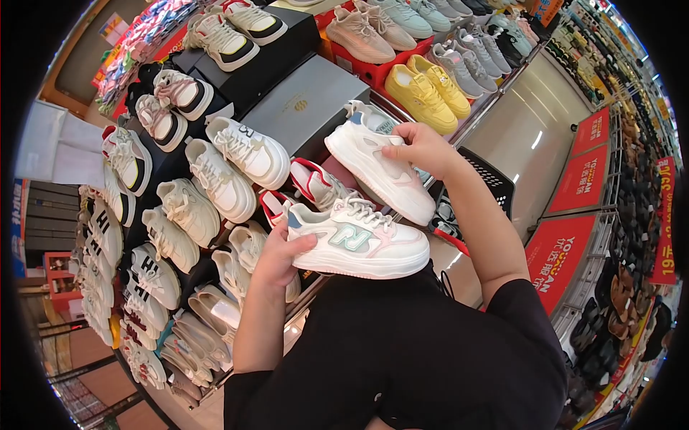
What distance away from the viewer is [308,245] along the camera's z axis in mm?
324

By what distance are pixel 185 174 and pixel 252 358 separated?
20.46 inches

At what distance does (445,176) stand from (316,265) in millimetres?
248

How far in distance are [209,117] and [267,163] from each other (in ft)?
0.741

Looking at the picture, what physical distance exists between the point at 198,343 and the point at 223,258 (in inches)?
14.04

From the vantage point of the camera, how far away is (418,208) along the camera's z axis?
14.44 inches

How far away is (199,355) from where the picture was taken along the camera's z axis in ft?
1.772

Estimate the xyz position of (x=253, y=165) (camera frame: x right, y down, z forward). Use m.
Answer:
(-0.206, -0.124, 0.424)

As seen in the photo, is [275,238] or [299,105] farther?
[299,105]

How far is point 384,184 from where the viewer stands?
35.9cm

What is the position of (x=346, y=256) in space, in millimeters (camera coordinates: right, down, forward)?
(-6, 47, 322)

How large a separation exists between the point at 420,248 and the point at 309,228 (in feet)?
0.567

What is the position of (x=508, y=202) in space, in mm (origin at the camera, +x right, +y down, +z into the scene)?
(794, -107, 902)

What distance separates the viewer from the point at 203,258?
1.685 ft

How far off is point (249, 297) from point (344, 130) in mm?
319

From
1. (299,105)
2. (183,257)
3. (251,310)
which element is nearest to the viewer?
(251,310)

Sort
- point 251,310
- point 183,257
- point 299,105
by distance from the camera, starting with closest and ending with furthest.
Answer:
point 251,310, point 183,257, point 299,105

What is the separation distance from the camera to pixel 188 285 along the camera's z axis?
0.489 meters

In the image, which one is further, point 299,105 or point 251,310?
point 299,105

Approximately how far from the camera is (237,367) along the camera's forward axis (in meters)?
0.312

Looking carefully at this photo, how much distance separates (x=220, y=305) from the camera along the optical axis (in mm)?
522

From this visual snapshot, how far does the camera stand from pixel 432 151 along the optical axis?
29.6 centimetres
